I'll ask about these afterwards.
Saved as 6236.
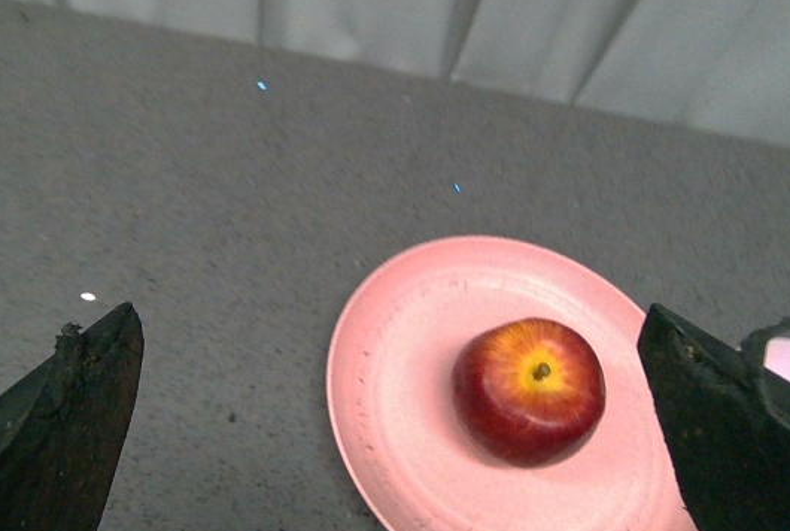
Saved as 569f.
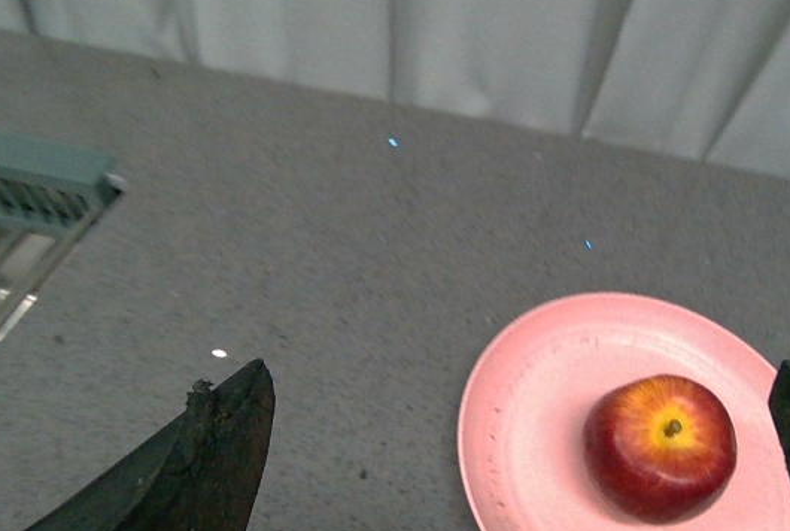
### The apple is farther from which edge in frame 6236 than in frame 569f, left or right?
Right.

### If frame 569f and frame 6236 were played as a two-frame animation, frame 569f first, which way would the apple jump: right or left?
Left.

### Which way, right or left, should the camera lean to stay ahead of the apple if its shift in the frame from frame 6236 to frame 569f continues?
Right.

